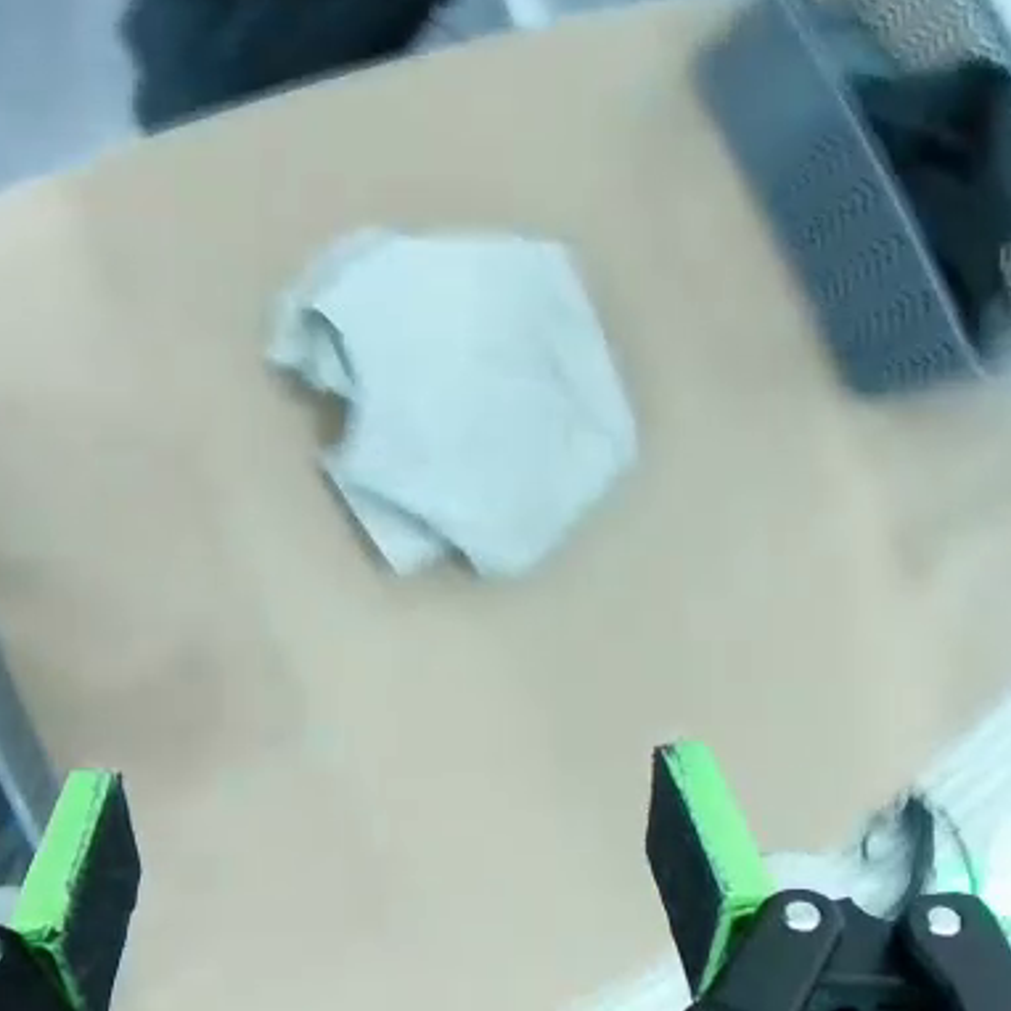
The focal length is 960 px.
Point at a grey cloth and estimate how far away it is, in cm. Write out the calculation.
Pixel: (459, 340)
Opposite edges: (381, 231), (544, 556)
Apparent span = sqrt((544 - 381)**2 + (556 - 231)**2) = 364 px
Physical span ~ 19.5 cm
Distance from the camera = focal length * physical span / apparent span = 960 * 19.5 / 364 = 51.4 cm
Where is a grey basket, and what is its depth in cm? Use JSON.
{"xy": [901, 1], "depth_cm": 61.1}
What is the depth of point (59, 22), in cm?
143.9
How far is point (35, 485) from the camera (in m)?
0.496
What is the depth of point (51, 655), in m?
0.486
